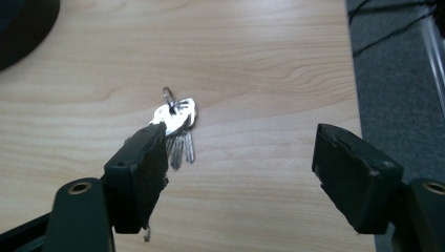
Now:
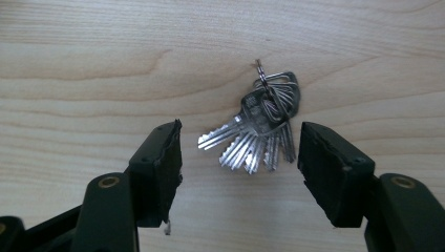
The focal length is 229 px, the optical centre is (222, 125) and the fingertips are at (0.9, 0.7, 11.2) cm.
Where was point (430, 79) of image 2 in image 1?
[283, 106]
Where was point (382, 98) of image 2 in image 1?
[254, 117]
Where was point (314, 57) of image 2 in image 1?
[207, 92]
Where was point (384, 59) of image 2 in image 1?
[251, 94]
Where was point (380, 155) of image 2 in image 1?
[262, 158]
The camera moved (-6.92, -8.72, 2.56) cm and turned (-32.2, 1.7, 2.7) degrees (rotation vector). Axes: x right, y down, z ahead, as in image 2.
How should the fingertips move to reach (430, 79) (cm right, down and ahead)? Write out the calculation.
Match in image 1: (283, 106)
Lens distortion: small
Corrected for the turn = (283, 106) rotated by (32.2, -1.7, -2.7) degrees = (285, -50)
Parallax in x = 285 - 430 = -145 px
Pixels from centre = 285 - 222 = 63 px
Depth = (focal length · move right - pixels from centre · move ahead) / parallax = (229 · (-6.92) - 63 · 2.56) / (-145) = (-1584.68 - 161.28) / (-145) = -1745.96 / (-145) = 12.0 cm
Right of the camera = (x - centre x) · depth / focal length = (430 - 222) · 12.0 / 229 = 10.9 cm
Down from the camera = (y - centre y) · depth / focal length = (79 - 125) · 12.0 / 229 = -2.4 cm
From the fingertips = (right, down, depth) - fingertips = (10.9, -2.4, 12.0) - (0.9, 0.7, 11.2) = (10.0, -3.1, 0.8) cm
Would the fingertips close on that exact spot? no
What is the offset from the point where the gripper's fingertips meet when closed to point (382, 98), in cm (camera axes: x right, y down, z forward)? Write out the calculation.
Match in image 1: (254, 117)
Lens distortion: small
Corrected for the turn = (254, 117) rotated by (32.2, -1.7, -2.7) degrees = (249, -32)
Parallax in x = 249 - 382 = -133 px
Pixels from centre = 249 - 222 = 27 px
Depth = (focal length · move right - pixels from centre · move ahead) / parallax = (229 · (-6.92) - 27 · 2.56) / (-133) = (-1584.68 - 69.12) / (-133) = -1653.8 / (-133) = 12.4 cm
Right of the camera = (x - centre x) · depth / focal length = (382 - 222) · 12.4 / 229 = 8.7 cm
Down from the camera = (y - centre y) · depth / focal length = (98 - 125) · 12.4 / 229 = -1.5 cm
From the fingertips = (right, down, depth) - fingertips = (8.7, -1.5, 12.4) - (0.9, 0.7, 11.2) = (7.8, -2.2, 1.2) cm
Would the fingertips close on that exact spot? no
